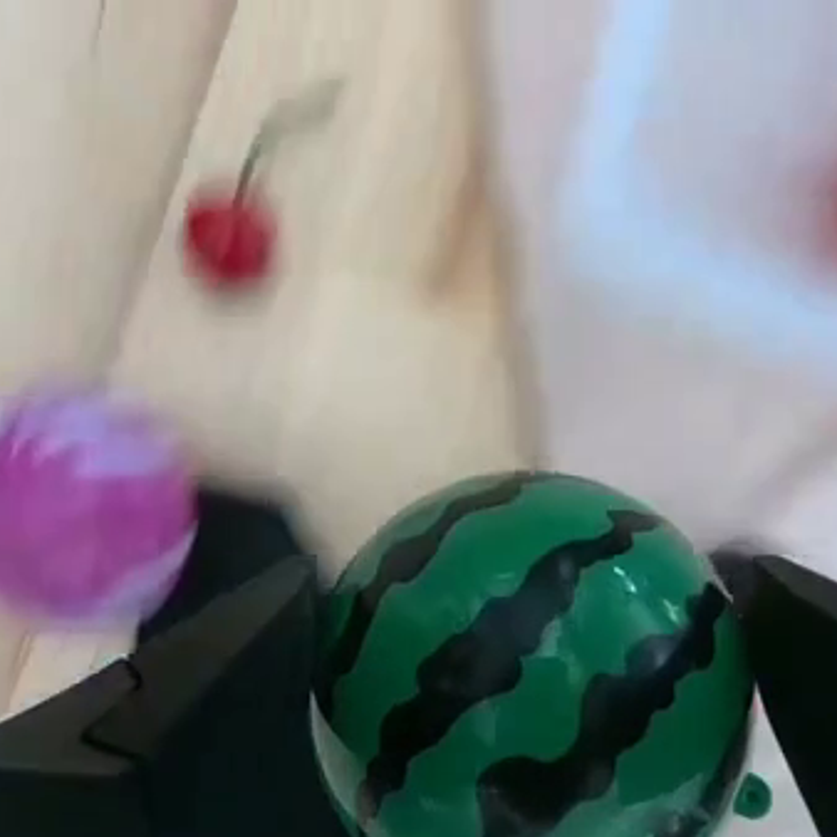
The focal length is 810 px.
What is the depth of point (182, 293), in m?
0.213
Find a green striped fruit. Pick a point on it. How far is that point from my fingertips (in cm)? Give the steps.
Where the fingertips would meet: at (547, 591), depth ≈ 10.9 cm
Green striped fruit: at (533, 689), depth ≈ 8.8 cm
Forward = object depth − fingertip depth = 8.8 − 10.9 = -2.1 cm
Right of the fingertips ≈ -0.3 cm
Down from the fingertips ≈ 0.7 cm
Distance = √(forward² + right² + down²) = √((-2.1)² + (-0.3)² + 0.7²) = 2.2 cm
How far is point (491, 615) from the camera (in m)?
0.091
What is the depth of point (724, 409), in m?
0.242
